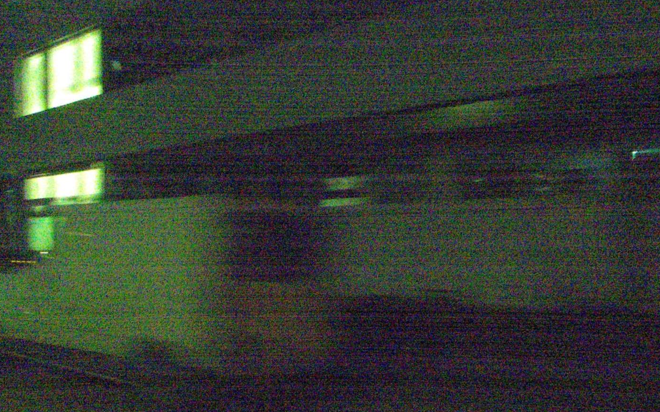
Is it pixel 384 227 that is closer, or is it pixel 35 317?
pixel 35 317

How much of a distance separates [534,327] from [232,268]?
431 cm

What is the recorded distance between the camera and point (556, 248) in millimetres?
7591

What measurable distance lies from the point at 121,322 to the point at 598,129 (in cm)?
725

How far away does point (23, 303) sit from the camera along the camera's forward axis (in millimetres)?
4868

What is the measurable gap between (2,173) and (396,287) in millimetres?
13303

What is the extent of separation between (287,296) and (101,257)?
181 centimetres

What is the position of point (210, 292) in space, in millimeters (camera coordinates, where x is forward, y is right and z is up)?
(3541, -934, -653)

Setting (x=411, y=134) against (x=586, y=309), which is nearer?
(x=586, y=309)

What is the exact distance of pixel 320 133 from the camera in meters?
8.87

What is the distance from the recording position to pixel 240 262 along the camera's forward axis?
3.70 metres

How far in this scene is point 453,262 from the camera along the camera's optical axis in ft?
27.5

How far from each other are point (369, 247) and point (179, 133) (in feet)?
16.5

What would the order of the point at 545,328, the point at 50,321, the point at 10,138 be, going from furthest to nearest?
the point at 10,138 > the point at 545,328 > the point at 50,321

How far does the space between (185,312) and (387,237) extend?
19.0 feet

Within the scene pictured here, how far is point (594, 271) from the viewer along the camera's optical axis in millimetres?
7324

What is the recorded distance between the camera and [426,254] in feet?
28.3

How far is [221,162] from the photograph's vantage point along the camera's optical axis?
1099cm

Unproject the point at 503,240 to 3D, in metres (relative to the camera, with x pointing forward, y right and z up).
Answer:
(7.98, 2.89, -0.56)

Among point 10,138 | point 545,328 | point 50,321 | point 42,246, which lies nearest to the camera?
point 50,321

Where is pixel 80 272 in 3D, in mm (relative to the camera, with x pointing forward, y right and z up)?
(4382, -2456, -629)

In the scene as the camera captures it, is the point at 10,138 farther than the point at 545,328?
Yes

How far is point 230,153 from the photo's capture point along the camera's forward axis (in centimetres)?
995
